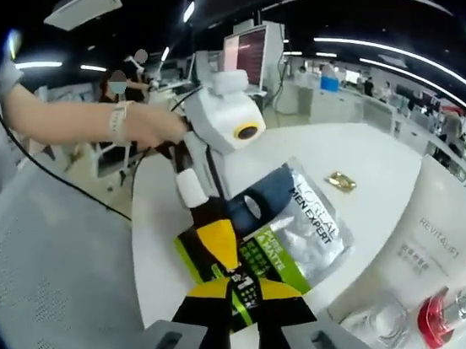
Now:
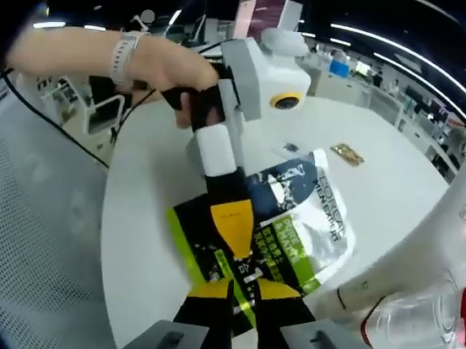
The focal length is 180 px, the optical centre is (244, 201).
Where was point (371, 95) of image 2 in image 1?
[363, 105]
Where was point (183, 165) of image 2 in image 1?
hidden
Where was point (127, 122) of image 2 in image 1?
[138, 171]
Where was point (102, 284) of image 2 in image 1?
[140, 317]
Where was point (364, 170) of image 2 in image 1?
[356, 194]
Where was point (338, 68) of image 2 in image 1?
[327, 84]
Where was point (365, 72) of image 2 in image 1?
[356, 81]
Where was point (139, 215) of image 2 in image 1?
[165, 262]
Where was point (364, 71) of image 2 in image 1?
[354, 79]
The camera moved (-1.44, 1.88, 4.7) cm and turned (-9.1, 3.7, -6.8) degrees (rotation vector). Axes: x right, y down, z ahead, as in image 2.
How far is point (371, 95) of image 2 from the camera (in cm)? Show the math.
Same point in image 1: (363, 105)
Lens distortion: too large to triangulate
Depth by eye ≈ 136.0 cm
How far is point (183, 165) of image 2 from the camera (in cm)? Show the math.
Same point in image 1: hidden, so can't triangulate
Depth by eye ≈ 22.5 cm
